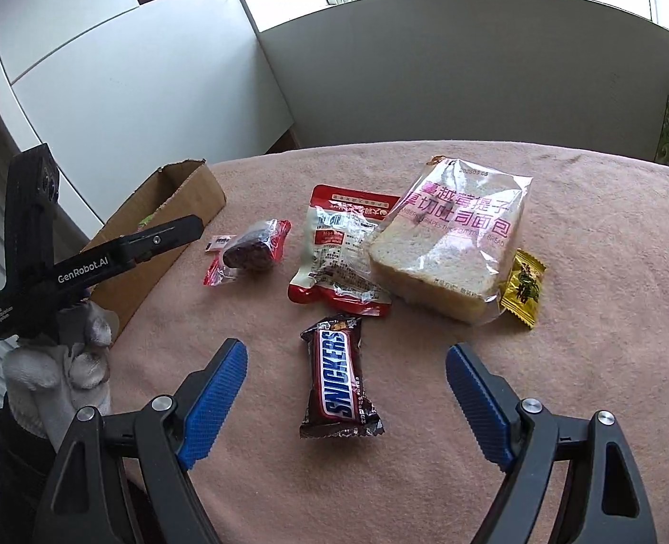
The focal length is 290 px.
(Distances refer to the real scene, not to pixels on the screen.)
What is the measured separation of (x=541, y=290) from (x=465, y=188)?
8.5 cm

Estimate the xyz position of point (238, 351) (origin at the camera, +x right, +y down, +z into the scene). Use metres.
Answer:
(-0.038, 0.031, 0.108)

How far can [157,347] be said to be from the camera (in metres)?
0.230

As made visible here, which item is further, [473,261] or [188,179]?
[188,179]

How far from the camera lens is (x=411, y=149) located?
0.291 m

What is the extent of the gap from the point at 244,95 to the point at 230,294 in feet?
2.038

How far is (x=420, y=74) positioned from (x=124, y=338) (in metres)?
0.761

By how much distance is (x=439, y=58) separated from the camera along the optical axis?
0.511m

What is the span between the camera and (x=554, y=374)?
0.395ft

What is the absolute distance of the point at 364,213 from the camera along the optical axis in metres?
0.223

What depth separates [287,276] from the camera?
0.234 metres

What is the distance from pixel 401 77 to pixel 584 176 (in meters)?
0.559

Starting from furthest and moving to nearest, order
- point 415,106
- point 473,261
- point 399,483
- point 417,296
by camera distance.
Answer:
point 415,106 > point 417,296 > point 473,261 > point 399,483

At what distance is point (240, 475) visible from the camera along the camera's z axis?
0.141m

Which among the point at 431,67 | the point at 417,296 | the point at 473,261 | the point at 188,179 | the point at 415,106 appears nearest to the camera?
the point at 473,261

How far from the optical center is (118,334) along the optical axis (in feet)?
0.854

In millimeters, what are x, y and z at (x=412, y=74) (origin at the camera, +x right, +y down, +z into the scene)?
(185, -475, 570)

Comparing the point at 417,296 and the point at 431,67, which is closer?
the point at 417,296

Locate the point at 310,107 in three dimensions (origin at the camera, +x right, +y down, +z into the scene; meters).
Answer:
(-0.071, -0.476, 0.752)

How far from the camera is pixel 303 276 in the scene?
0.204m

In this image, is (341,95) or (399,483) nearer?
(399,483)

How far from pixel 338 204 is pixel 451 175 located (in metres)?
0.090

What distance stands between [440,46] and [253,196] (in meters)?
0.558
